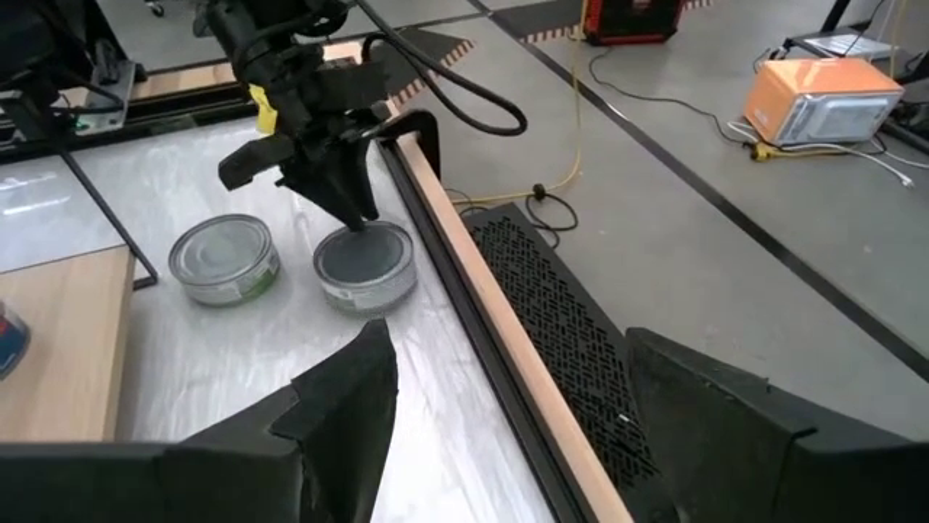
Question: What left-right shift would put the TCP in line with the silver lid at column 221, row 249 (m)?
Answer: Looks like 0.229 m left.

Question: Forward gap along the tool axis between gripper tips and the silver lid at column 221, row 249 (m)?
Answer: 0.292 m.

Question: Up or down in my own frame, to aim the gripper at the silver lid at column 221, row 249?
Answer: It's down.

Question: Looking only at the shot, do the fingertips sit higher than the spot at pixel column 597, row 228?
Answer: No.

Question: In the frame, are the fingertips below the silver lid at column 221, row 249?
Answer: Yes.

